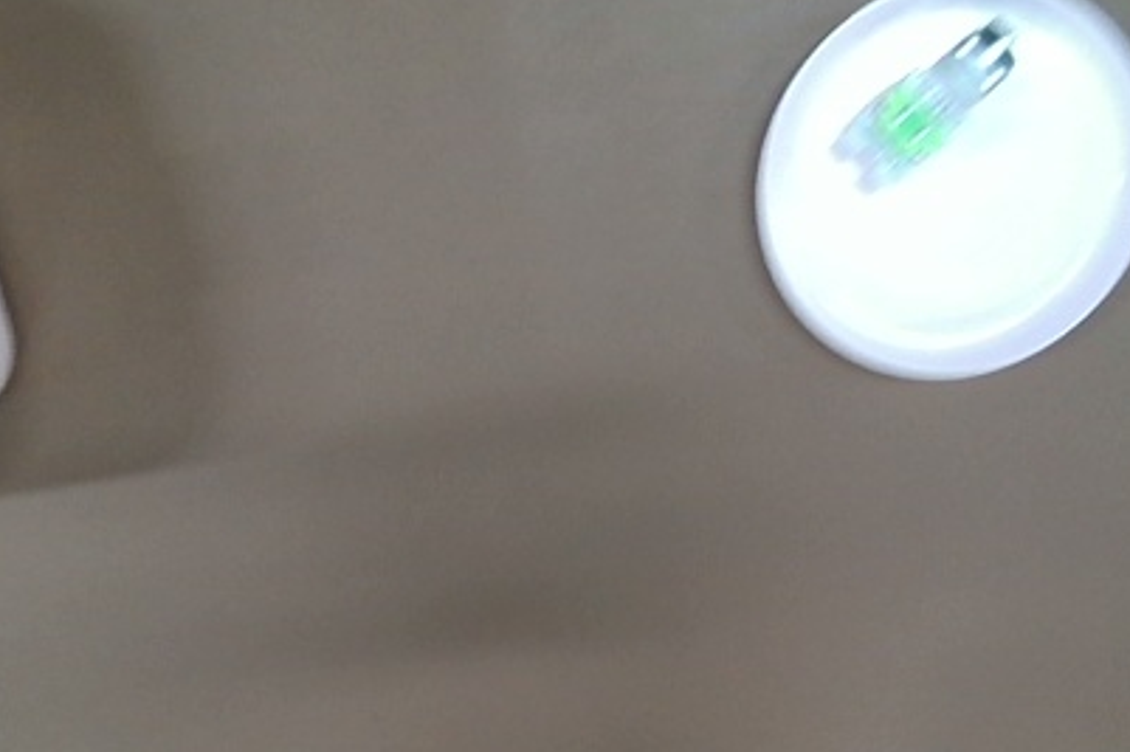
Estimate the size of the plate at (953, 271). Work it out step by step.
True span ~ 18.4 cm
Opposite edges: (825, 39), (1094, 308)
Span in the image = sqrt((1094 - 825)**2 + (308 - 39)**2) = 380 px
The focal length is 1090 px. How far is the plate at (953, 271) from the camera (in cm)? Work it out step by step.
Distance = focal length * true span / span in the image = 1090 * 18.4 / 380 = 52.8 cm
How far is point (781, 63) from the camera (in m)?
0.527
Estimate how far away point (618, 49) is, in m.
0.533
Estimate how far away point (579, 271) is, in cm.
56.8
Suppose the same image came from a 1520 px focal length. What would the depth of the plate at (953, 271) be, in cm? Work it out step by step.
Distance = focal length * true span / span in the image = 1520 * 18.4 / 380 = 73.6 cm
